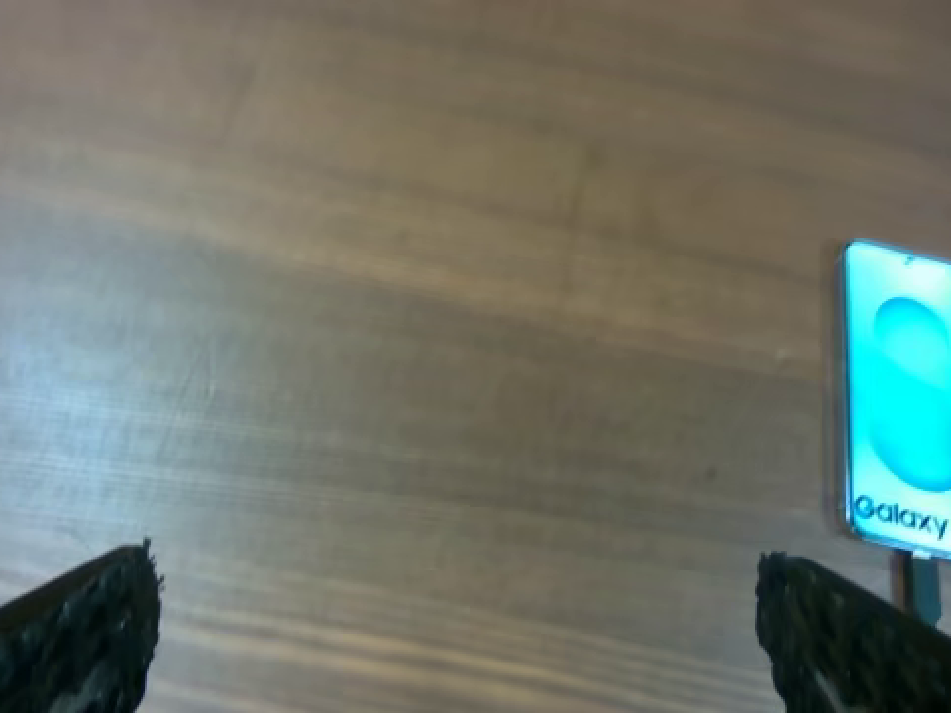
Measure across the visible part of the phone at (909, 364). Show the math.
Actual size ≈ 14.7 cm
Edge pixels: (899, 250), (926, 554)
Apparent size = sqrt((926 - 899)^2 + (554 - 250)^2) = 305 px
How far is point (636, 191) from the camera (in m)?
0.32
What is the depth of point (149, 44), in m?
0.30
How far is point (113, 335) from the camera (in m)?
0.25
